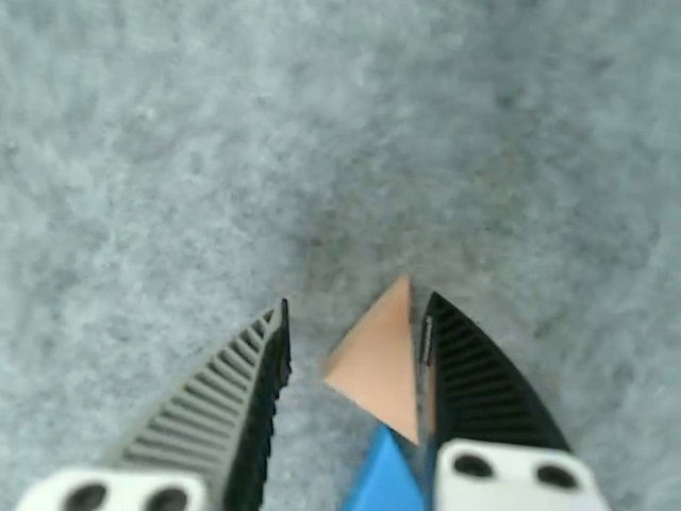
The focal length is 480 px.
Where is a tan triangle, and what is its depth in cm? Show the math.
Location: (378, 361)
Edges: (324, 363), (413, 359)
Size in the image = √((413 - 324)² + (363 - 359)²) = 89 px
Physical size ≈ 2.5 cm
Distance from the camera = focal length · physical size / size in the image = 480 · 2.5 / 89 = 13.5 cm
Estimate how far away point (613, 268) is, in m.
0.136
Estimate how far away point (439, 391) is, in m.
0.092
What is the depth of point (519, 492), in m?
0.067
